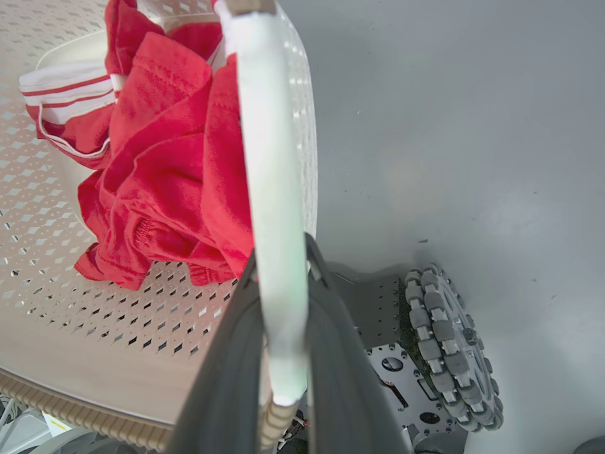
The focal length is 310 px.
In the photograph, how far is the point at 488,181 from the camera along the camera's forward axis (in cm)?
23.9

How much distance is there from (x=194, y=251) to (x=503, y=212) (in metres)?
0.228

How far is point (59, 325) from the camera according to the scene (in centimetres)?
20.3

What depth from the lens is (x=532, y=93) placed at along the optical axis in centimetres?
21.0

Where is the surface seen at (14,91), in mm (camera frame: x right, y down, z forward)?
(-235, -111, 229)

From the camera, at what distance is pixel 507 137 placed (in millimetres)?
224

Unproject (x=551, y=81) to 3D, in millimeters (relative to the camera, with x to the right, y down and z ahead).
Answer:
(160, -94, 204)

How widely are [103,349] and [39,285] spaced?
0.091 m

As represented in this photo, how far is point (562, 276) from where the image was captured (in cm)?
25.1

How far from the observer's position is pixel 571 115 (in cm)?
20.9

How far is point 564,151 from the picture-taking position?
0.218 meters

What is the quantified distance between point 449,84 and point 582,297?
0.649 ft

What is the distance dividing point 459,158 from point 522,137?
0.041m

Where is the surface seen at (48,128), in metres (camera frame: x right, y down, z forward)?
(-0.218, -0.085, 0.246)

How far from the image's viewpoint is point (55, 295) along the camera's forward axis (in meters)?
0.222

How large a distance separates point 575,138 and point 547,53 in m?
0.059

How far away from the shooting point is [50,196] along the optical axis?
258 millimetres

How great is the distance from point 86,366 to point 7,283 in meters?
0.110
